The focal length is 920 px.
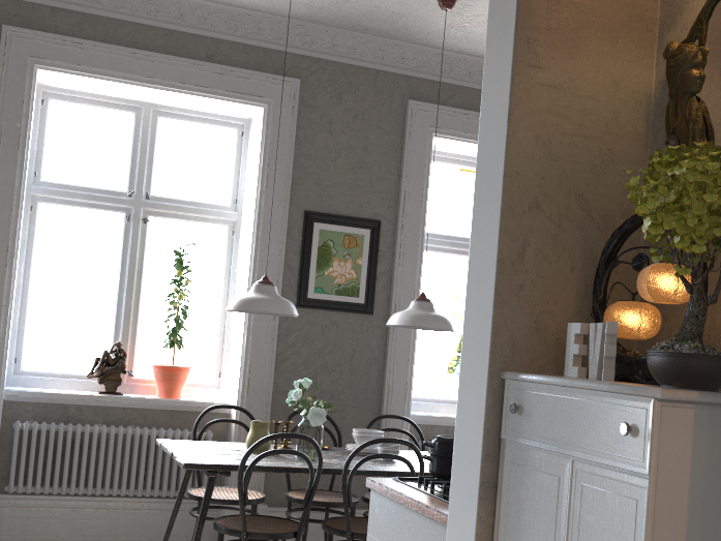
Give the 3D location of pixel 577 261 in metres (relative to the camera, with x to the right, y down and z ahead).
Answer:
(0.60, -0.03, 2.55)

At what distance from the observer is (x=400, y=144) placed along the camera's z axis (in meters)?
6.07

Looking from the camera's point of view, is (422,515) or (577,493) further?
(422,515)

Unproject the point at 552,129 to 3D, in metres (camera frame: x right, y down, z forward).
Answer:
(0.53, -0.39, 2.55)

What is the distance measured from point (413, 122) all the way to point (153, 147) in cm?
170

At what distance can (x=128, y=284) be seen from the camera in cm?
579

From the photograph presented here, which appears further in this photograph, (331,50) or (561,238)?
(331,50)

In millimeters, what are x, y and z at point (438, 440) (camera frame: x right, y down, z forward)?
(271, 594, 3192)

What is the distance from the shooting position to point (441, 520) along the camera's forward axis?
8.86ft

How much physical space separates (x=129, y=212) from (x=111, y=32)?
43.4 inches

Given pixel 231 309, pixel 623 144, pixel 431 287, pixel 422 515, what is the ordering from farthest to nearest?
pixel 431 287 > pixel 231 309 > pixel 422 515 > pixel 623 144

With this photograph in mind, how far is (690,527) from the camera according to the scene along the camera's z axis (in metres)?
1.86

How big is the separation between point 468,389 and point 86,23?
12.8 ft

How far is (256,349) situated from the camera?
5.64m

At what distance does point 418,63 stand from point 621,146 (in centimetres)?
366

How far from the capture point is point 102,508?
549 cm

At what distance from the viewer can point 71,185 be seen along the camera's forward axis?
5.73 meters

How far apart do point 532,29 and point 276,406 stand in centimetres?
364

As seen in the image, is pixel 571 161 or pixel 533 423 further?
pixel 571 161

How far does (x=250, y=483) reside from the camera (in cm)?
559

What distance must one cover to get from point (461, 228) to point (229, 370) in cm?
522

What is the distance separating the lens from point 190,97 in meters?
5.67

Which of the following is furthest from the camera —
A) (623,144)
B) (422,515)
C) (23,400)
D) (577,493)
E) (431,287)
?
(431,287)
